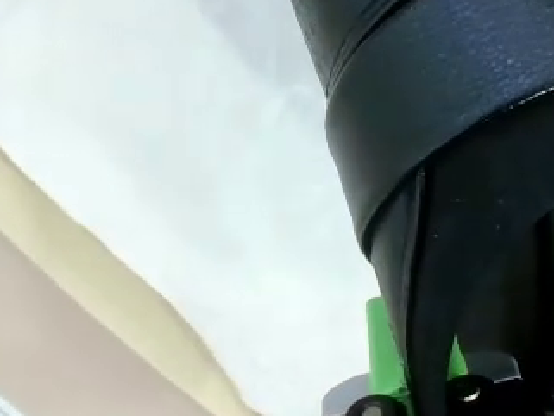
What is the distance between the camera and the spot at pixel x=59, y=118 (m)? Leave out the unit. 0.354
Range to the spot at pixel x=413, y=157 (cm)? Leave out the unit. 8.8
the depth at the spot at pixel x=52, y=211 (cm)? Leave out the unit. 39.2
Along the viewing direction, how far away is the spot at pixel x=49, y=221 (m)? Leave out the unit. 0.389
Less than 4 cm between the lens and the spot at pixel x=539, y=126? no
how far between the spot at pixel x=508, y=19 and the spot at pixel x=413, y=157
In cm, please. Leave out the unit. 2.4
